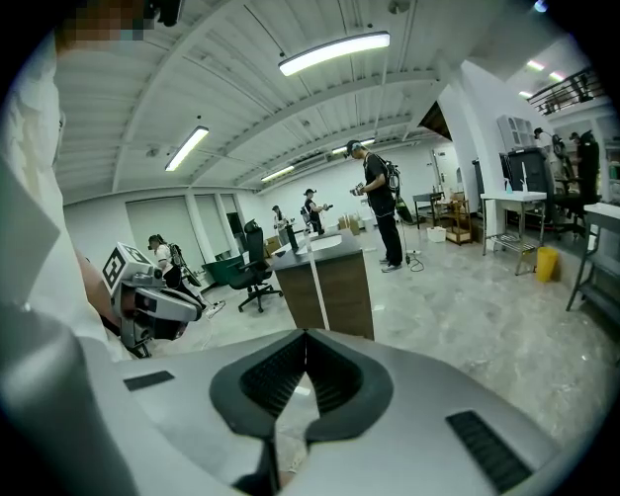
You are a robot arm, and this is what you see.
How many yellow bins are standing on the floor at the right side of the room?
There is one yellow bin.
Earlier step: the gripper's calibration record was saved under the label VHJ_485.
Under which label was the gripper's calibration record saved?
The calibration record was saved under the label VHJ_485.
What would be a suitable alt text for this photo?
A fisheye view from a gripper shows people wearing caps and backpacks in a bright workshop with a shiny floor.
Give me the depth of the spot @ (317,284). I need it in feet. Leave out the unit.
2.2
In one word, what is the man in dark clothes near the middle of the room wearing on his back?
Backpack
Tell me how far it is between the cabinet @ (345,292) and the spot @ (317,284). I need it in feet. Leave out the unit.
0.6
